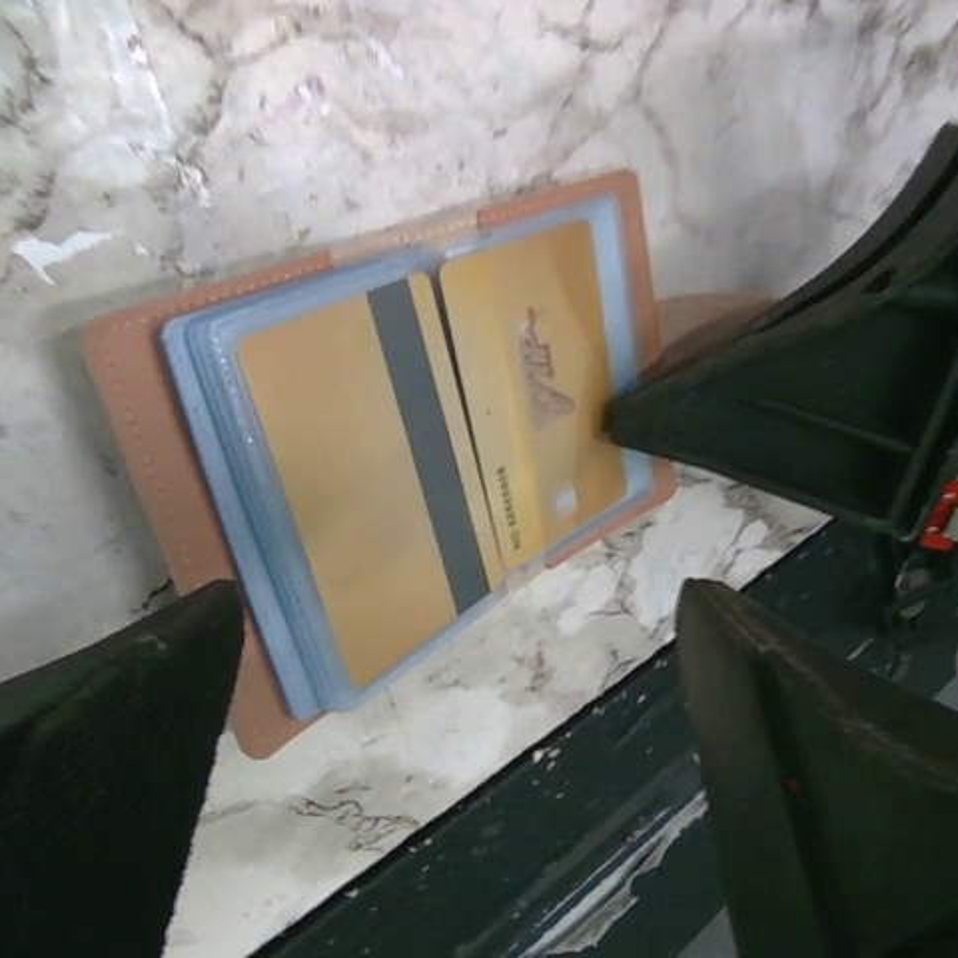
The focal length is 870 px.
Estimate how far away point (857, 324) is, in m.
0.222
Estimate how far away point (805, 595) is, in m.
0.350
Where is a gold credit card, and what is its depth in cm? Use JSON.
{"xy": [519, 288], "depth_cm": 22.5}
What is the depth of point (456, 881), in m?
0.261
